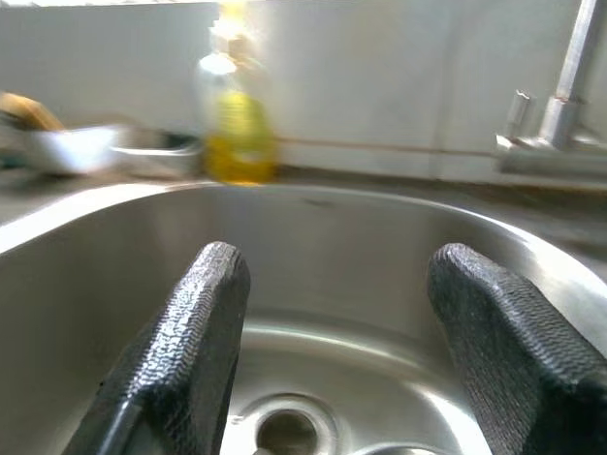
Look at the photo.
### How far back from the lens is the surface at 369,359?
About 43.7 cm

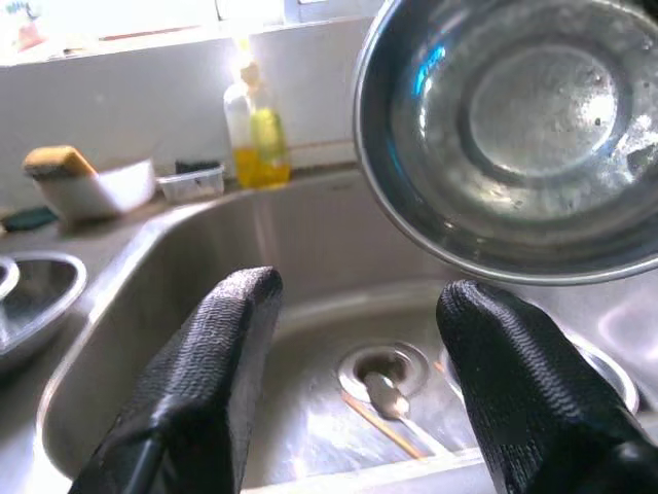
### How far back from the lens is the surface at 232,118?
About 50.3 cm

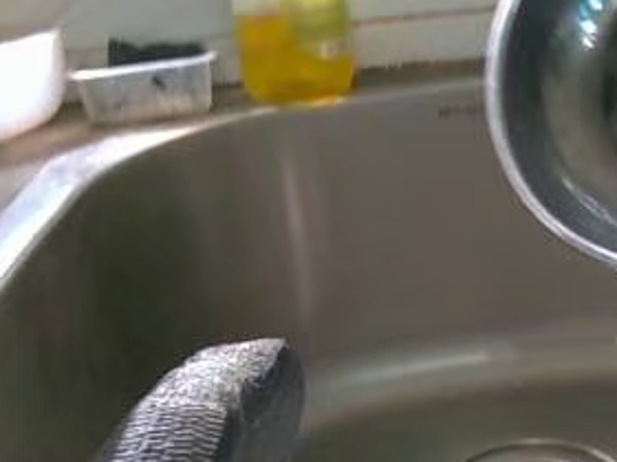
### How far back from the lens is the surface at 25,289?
About 32.7 cm

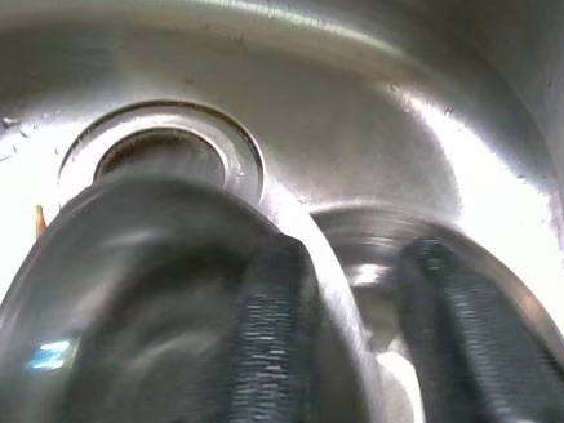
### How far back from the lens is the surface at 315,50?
About 30.1 cm

